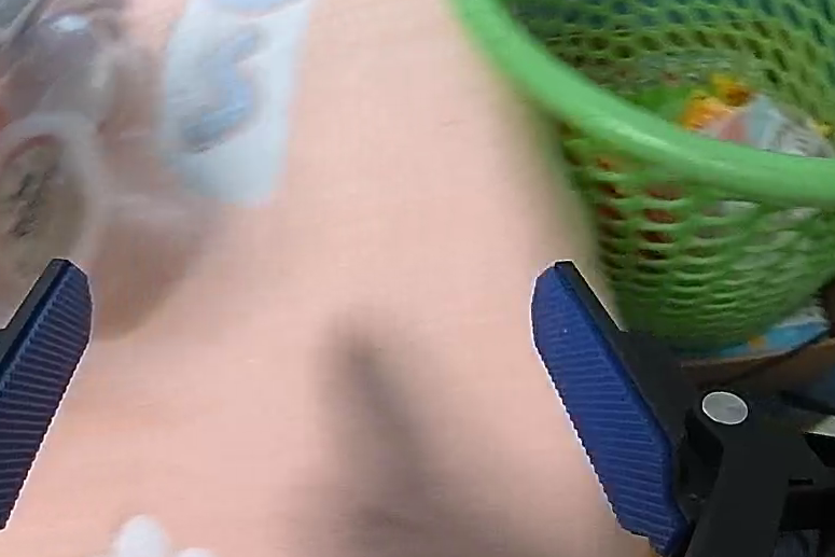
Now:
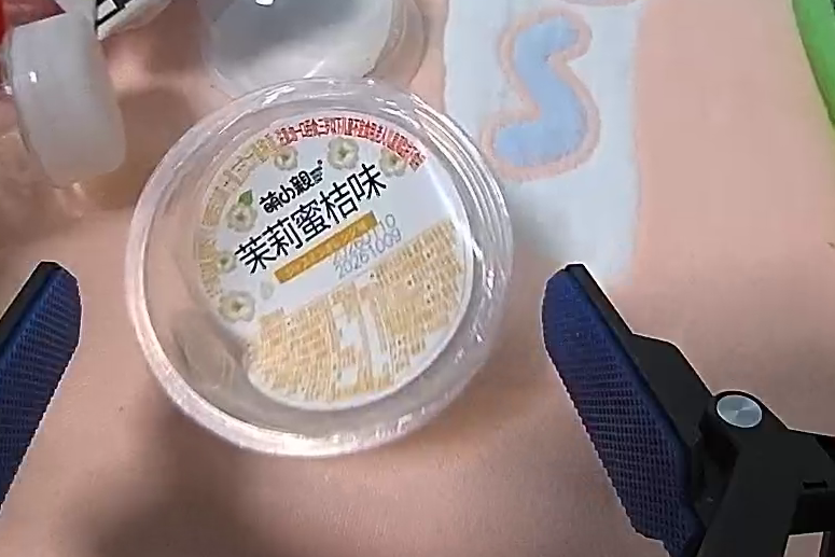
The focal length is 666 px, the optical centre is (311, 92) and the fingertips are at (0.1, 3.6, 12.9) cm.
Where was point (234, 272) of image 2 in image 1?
[12, 245]
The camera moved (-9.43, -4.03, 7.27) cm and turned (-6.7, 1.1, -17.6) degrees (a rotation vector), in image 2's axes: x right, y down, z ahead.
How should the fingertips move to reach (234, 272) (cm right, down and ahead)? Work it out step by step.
Match in image 1: (12, 245)
Lens distortion: too large to triangulate
Depth ≈ 12.6 cm
Right of the camera = (x − centre x) × depth ÷ focal length = (234 − 311) × 12.6 ÷ 666 = -1.5 cm
Down from the camera = (y − centre y) × depth ÷ focal length = (272 − 92) × 12.6 ÷ 666 = 3.4 cm
Offset = (right, down, depth) − fingertips = (-1.5, 3.4, 12.6) − (0.1, 3.6, 12.9) = (-1.6, -0.2, -0.3) cm
Is that point where the fingertips would close? yes
